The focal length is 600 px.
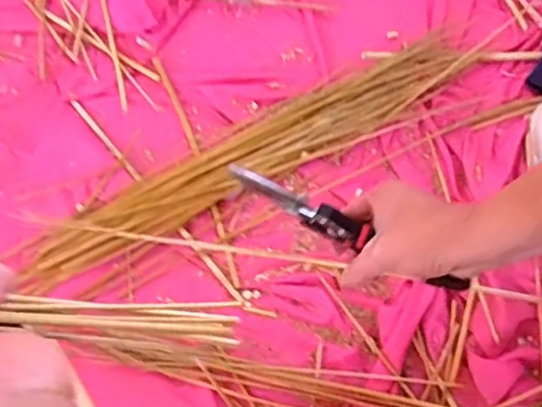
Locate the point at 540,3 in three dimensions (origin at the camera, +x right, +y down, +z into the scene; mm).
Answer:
(359, -266, 805)

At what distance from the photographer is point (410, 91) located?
0.775 m

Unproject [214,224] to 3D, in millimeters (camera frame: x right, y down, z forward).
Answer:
(-70, 27, 753)

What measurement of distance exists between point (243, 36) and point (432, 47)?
10.10 inches

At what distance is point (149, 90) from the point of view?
814 mm

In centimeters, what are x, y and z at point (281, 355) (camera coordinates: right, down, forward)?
(1.2, 17.6, 70.3)

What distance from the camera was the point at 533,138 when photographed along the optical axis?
0.736 m

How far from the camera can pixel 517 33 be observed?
79.6 cm

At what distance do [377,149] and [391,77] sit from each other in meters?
0.095

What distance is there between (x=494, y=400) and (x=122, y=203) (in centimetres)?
47.0

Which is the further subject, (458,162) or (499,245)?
(458,162)

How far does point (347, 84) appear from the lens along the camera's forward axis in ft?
2.569

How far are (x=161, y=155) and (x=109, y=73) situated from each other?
138 mm

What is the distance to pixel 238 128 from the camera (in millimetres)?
788

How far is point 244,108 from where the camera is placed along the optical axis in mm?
800

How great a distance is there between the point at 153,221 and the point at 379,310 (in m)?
0.284

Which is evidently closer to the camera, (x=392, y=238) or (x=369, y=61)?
(x=392, y=238)

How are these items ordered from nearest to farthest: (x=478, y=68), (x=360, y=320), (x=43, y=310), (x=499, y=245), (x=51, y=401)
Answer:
(x=51, y=401) → (x=43, y=310) → (x=499, y=245) → (x=360, y=320) → (x=478, y=68)

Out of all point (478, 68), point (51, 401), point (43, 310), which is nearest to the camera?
point (51, 401)

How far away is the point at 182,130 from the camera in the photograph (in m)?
0.800

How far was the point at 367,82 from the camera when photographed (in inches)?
30.75

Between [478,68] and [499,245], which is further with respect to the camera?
[478,68]

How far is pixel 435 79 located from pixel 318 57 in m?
0.158
